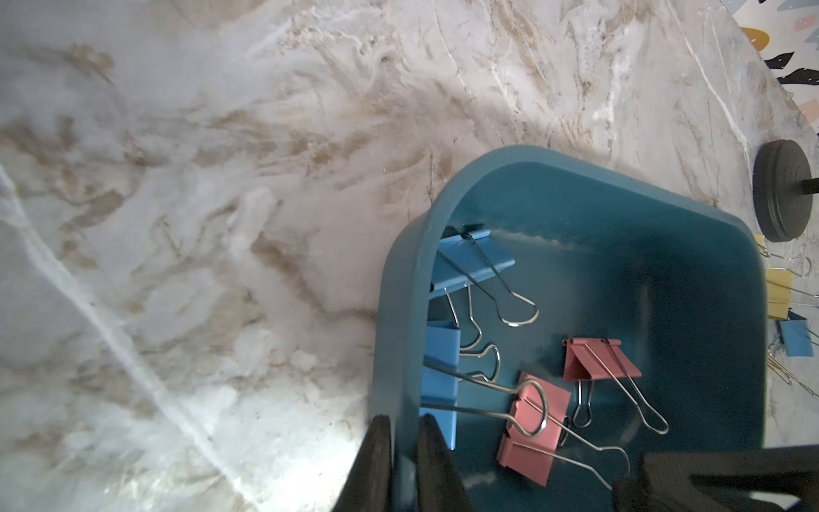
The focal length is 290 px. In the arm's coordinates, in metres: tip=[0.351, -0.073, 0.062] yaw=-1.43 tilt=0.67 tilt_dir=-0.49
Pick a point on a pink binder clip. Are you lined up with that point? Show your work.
Pink binder clip: at (595, 358)
Where the gripper would land if lowered vertically: (361, 378)
Gap right in the image ~ 0.158 m
Gap up in the image ~ -0.004 m
Image right, in the arm's axes = (cos(yaw), sin(yaw)) = (cos(-1.43), sin(-1.43)) = (0.140, -0.990)
Image up, in the arm's axes = (-sin(yaw), cos(yaw)) = (0.990, 0.140)
Move = gap right * image right + gap up * image up = 0.158 * (0.140, -0.990) + (-0.004) * (0.990, 0.140) = (0.018, -0.157) m
Goal = tip + move = (0.351, -0.073) + (0.018, -0.157) = (0.369, -0.230) m
Length of the move = sqrt(0.018**2 + (-0.157)**2) = 0.158 m
Lined up (within 0.02 m)? 0.158 >= 0.02, so no
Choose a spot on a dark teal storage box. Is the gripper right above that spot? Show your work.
Dark teal storage box: at (638, 267)
Where the gripper would land if lowered vertically: (361, 378)
Gap right in the image ~ 0.211 m
Gap up in the image ~ 0.054 m
Image right, in the arm's axes = (cos(yaw), sin(yaw)) = (cos(-1.43), sin(-1.43)) = (0.140, -0.990)
Image up, in the arm's axes = (-sin(yaw), cos(yaw)) = (0.990, 0.140)
Move = gap right * image right + gap up * image up = 0.211 * (0.140, -0.990) + 0.054 * (0.990, 0.140) = (0.083, -0.201) m
Goal = tip + move = (0.351, -0.073) + (0.083, -0.201) = (0.434, -0.274) m
Length of the move = sqrt(0.083**2 + (-0.201)**2) = 0.217 m
Lined up (within 0.02 m)? 0.217 >= 0.02, so no
